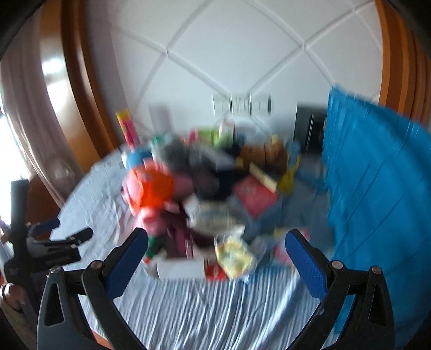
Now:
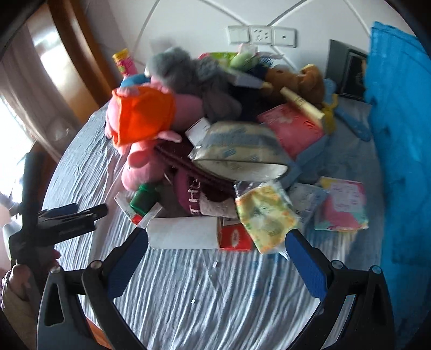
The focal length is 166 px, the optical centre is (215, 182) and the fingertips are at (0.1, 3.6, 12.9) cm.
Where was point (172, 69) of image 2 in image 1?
[172, 156]
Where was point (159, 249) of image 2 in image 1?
[164, 280]
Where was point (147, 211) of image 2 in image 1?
[155, 254]
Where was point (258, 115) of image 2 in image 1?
[233, 186]
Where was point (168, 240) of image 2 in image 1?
[171, 274]
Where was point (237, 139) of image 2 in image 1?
[214, 213]
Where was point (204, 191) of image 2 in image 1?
[195, 241]
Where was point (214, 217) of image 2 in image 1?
[202, 258]
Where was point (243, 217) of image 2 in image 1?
[219, 257]
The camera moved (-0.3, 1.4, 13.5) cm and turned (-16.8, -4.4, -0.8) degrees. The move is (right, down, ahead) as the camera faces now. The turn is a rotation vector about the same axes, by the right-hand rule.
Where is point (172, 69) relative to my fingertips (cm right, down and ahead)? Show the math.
In image 1: (172, 156)
Lens distortion: too large to triangulate
Depth ≈ 21.1 cm
Right of the camera ≈ -6.8 cm
Down from the camera ≈ -17.9 cm
From the fingertips = (right, down, depth) - fingertips = (-6.8, -17.9, 21.1) - (0.1, 3.6, 12.9) = (-6.9, -21.5, 8.2) cm
Between the fingers? no
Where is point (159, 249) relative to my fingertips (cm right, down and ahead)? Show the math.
In image 1: (164, 280)
Lens distortion: too large to triangulate
Depth ≈ 23.4 cm
Right of the camera ≈ -8.8 cm
Down from the camera ≈ 10.6 cm
From the fingertips = (right, down, depth) - fingertips = (-8.8, 10.6, 23.4) - (0.1, 3.6, 12.9) = (-8.9, 7.0, 10.5) cm
Between the fingers? no
